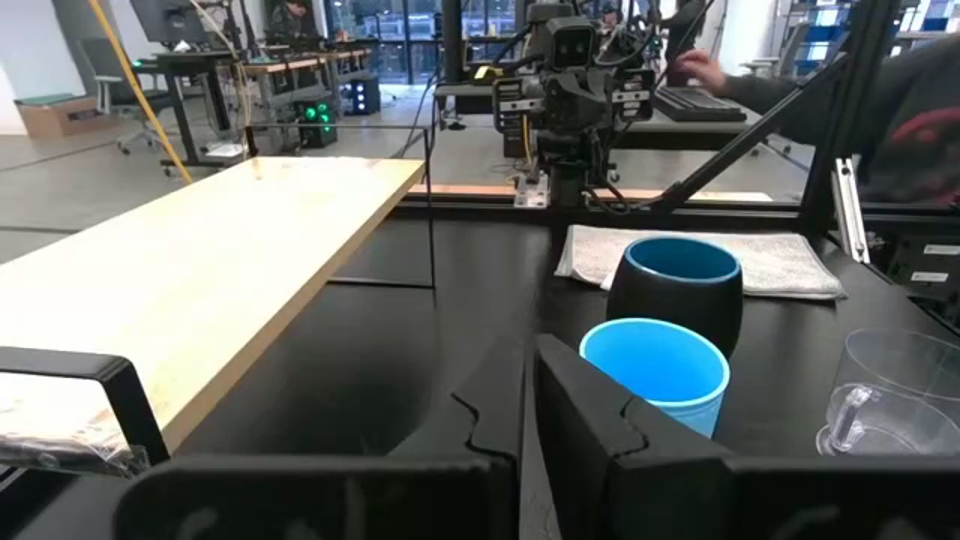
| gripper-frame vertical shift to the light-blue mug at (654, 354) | down 11.1 centimeters |
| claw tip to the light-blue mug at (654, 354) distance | 25.2 centimeters |
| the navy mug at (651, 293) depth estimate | 36.0 centimeters |
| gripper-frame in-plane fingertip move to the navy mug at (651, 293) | right 11.4 centimeters, down 8.0 centimeters |
